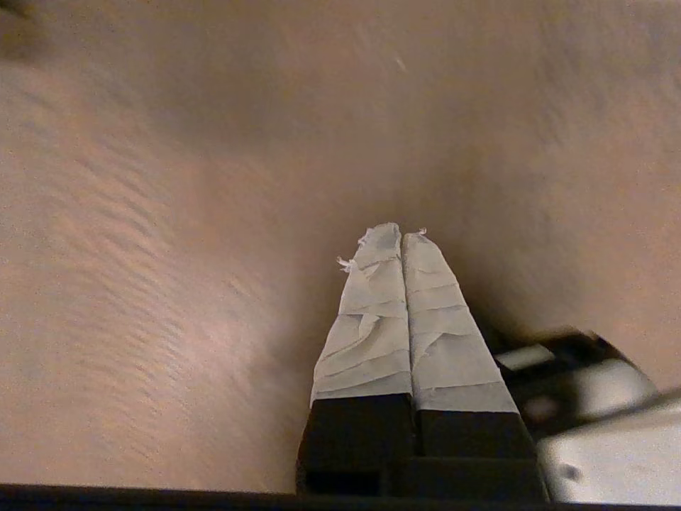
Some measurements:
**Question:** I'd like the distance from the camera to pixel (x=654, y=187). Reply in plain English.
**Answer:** 800mm, roughly.

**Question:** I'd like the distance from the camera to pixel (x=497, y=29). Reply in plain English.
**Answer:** 626mm, roughly.

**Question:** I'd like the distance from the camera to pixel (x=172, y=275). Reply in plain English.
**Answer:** 588mm, roughly.

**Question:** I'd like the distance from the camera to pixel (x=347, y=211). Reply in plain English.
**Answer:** 635mm, roughly.

